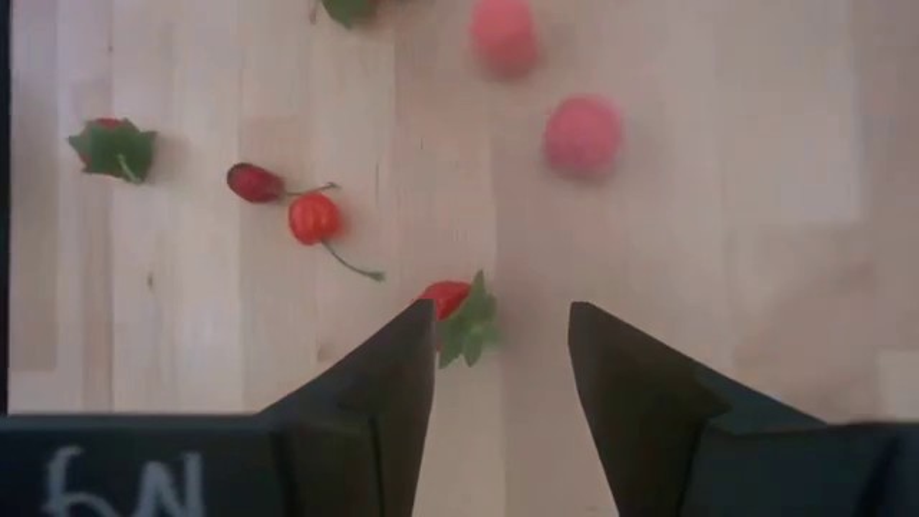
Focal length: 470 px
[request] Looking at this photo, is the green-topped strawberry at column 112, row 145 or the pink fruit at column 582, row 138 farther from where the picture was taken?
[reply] the green-topped strawberry
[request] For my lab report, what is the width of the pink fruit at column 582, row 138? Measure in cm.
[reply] 3.0 centimeters
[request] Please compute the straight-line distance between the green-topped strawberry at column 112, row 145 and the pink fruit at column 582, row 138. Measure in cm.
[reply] 24.1 centimeters
